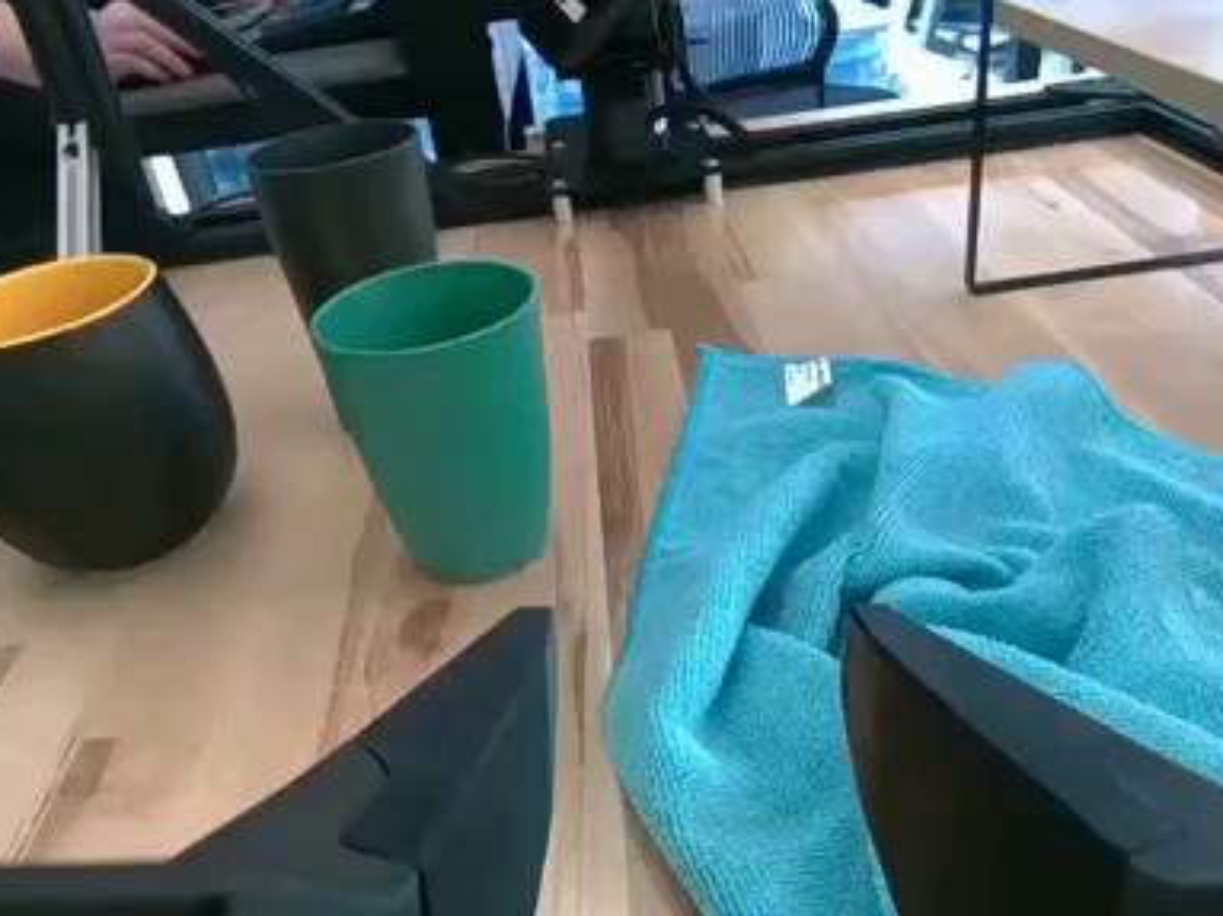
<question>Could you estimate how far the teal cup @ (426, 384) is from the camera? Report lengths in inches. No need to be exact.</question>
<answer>13in.</answer>
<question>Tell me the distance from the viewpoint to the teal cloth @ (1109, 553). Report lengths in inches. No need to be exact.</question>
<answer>12in.</answer>
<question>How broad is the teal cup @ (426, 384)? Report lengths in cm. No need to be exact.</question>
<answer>7cm.</answer>
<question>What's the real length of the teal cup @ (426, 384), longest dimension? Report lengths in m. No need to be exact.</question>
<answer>0.12m.</answer>
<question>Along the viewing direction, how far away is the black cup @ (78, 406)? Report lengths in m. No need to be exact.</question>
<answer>0.37m.</answer>
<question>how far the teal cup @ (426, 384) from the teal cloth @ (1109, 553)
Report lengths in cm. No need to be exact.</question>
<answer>21cm.</answer>
